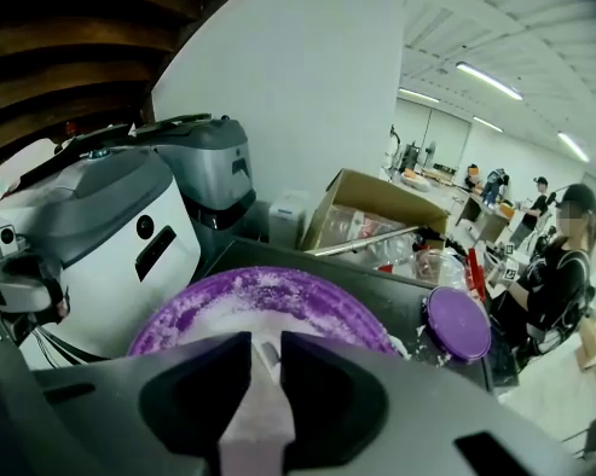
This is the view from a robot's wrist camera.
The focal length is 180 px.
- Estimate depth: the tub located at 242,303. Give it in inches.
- 6.1 inches
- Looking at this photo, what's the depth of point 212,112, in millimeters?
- 995 millimeters
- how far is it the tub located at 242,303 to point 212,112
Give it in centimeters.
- 133.2 centimeters
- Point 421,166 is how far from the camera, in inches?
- 197.3 inches
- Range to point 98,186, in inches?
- 7.6 inches
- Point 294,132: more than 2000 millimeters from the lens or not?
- No
